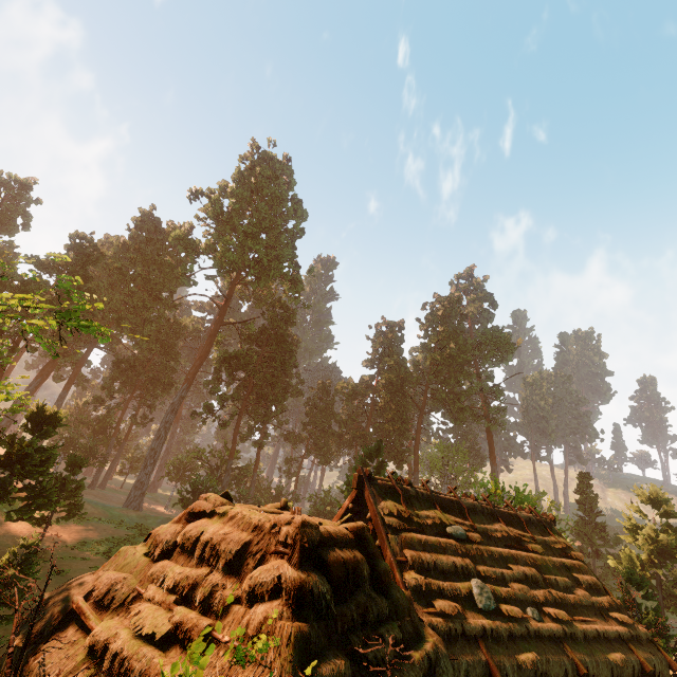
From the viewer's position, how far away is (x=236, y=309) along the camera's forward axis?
218 feet

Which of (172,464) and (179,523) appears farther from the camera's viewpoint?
(172,464)

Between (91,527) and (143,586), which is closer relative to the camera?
(143,586)

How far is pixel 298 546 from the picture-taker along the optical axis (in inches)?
245

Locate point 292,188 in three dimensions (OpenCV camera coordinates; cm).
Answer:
(-706, -2298, 5197)

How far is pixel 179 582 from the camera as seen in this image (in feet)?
20.5

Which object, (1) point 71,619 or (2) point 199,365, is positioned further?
(2) point 199,365

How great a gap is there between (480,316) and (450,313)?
1367cm

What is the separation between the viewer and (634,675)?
1261 cm

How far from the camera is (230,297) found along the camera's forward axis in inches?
1855

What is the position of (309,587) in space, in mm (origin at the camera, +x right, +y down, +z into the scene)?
(-490, 4194, 5699)

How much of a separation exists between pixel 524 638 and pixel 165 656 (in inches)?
443

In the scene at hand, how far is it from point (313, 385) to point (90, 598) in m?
70.0

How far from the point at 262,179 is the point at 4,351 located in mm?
39624

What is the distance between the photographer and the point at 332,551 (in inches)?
271

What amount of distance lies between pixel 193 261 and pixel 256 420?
2210 cm

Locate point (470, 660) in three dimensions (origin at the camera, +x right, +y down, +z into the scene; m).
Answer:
(3.56, 8.70, 9.14)

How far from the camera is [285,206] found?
49781 mm

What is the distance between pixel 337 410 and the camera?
3093 inches

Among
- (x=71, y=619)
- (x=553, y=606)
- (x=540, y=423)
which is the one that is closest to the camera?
(x=71, y=619)

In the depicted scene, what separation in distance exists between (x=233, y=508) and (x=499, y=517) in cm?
1367

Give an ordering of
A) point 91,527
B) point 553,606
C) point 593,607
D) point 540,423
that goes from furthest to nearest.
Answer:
point 540,423 → point 91,527 → point 593,607 → point 553,606

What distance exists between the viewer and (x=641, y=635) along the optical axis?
13.5 metres
